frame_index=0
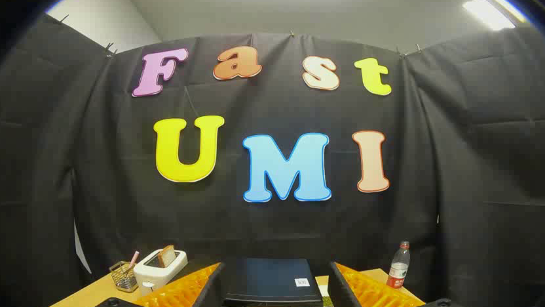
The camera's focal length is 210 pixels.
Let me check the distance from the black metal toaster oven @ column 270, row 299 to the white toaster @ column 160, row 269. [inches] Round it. 13
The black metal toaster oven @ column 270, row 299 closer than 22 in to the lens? yep
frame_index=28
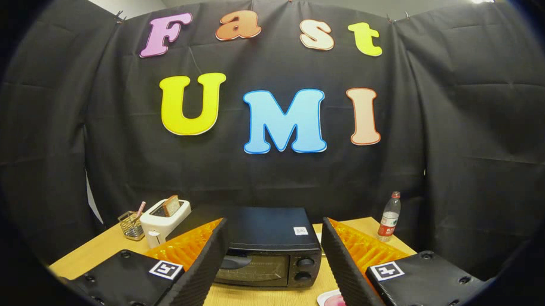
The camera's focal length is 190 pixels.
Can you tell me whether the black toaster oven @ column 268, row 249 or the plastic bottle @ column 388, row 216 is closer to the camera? black toaster oven
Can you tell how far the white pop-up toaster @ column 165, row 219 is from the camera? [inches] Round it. 17
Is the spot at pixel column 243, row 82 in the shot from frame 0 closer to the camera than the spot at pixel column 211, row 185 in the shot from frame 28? nope
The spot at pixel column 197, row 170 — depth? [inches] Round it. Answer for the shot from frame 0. 31
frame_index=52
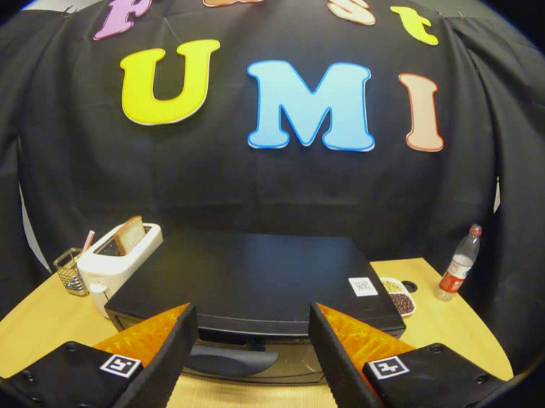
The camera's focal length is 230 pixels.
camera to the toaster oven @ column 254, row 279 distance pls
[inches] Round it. 10
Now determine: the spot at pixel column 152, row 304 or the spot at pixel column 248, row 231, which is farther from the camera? spot at pixel column 248, row 231
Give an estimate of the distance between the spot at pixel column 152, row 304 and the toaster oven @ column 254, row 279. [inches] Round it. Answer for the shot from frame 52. 5
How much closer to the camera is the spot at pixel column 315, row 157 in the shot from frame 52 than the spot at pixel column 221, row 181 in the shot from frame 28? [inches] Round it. 7
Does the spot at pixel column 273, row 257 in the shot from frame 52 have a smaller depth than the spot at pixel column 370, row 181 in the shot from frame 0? yep
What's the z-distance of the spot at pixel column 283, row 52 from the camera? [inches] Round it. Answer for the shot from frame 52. 20
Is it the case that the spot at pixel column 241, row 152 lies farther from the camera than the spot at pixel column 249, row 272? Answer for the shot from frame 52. yep
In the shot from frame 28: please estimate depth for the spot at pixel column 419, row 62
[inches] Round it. 25
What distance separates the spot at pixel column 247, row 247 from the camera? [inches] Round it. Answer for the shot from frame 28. 13
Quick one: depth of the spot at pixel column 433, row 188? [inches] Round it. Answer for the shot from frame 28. 25
